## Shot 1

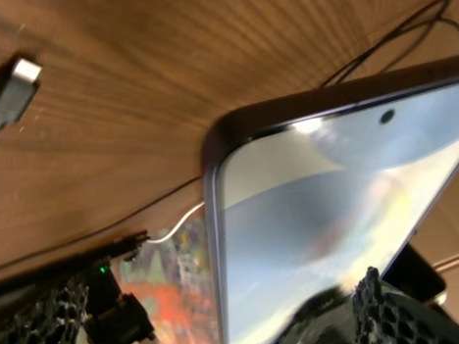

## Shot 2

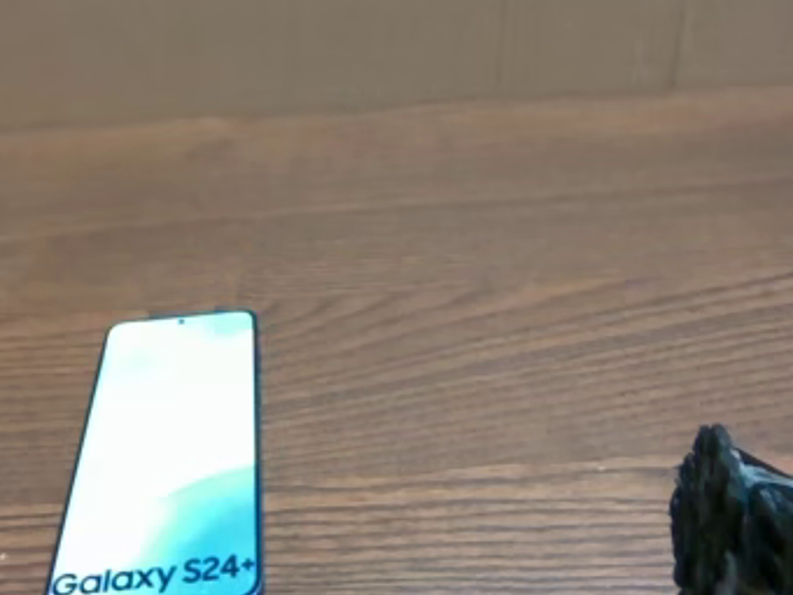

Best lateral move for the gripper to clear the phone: right.
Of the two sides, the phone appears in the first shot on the right.
